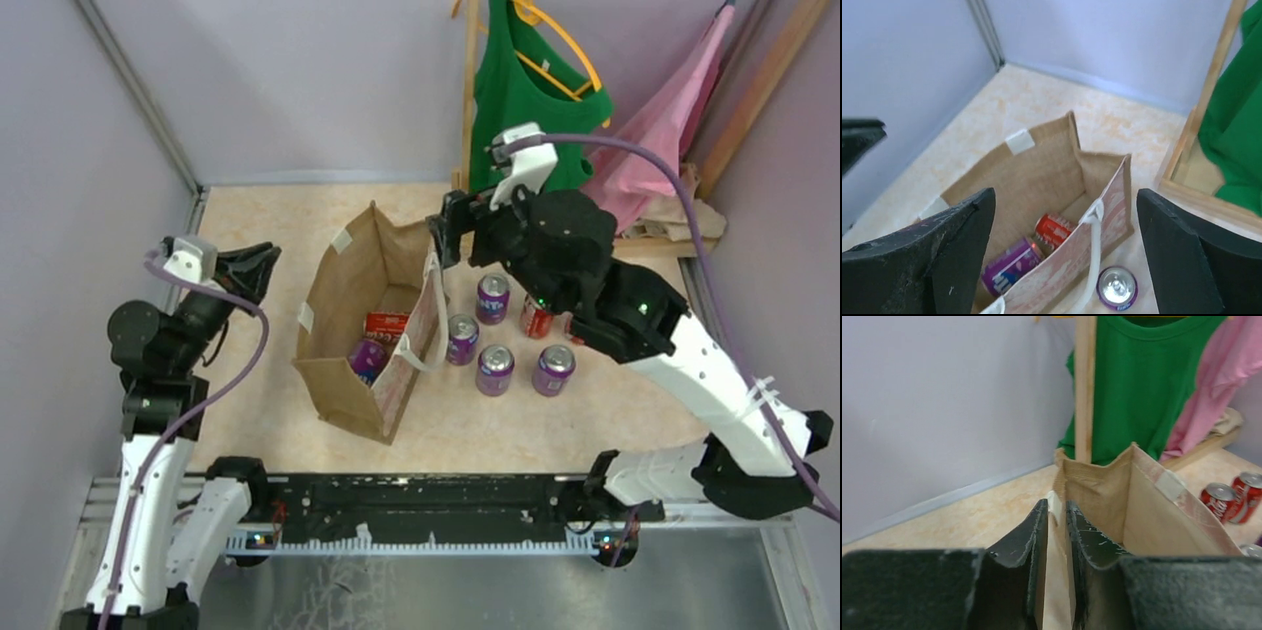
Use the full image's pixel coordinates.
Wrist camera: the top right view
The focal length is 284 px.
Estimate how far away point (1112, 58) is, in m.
0.756
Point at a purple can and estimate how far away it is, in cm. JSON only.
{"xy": [1010, 270], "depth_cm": 50.5}
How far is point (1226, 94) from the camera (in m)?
0.516
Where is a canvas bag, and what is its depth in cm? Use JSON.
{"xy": [1040, 169], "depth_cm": 49.6}
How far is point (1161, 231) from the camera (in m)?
0.113
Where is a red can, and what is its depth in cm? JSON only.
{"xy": [1053, 232], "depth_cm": 53.6}
